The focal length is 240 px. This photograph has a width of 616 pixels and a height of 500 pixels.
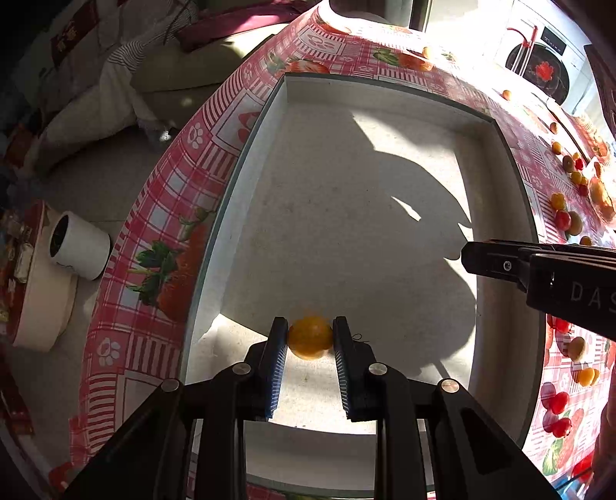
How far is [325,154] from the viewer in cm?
17.1

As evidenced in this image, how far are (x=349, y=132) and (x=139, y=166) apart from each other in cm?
127.2

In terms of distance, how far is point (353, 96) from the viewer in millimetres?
177

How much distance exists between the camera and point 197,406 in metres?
0.061

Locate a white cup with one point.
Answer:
[76, 249]

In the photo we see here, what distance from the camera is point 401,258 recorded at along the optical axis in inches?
5.60

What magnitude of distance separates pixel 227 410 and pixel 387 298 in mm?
108

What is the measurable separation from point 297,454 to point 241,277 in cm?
11.6

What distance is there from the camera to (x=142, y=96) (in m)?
0.626

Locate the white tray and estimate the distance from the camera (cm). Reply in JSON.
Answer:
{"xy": [346, 192], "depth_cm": 15.9}

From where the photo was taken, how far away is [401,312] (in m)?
0.132

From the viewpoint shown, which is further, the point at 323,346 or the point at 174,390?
the point at 323,346

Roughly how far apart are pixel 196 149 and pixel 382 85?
0.165 metres

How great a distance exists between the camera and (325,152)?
17.1 cm

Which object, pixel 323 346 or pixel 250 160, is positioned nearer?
pixel 323 346

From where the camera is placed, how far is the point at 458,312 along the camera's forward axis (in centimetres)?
13.0

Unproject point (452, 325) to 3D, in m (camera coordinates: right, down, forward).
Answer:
(0.090, 0.040, 0.127)

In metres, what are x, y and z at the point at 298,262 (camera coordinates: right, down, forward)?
(-0.007, 0.000, 0.144)

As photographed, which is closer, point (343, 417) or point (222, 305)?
point (343, 417)

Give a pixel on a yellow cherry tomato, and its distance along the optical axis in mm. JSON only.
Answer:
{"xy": [310, 337], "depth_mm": 110}
